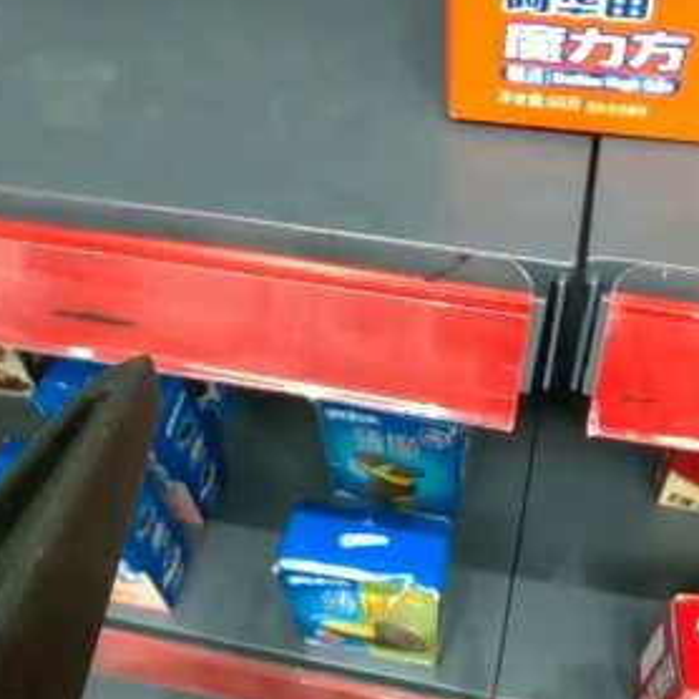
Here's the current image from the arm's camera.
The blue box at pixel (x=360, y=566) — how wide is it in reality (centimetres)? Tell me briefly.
The width across the blue box at pixel (x=360, y=566) works out to 9.8 cm.
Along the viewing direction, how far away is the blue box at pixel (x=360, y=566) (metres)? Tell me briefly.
The depth of the blue box at pixel (x=360, y=566) is 0.478 m.
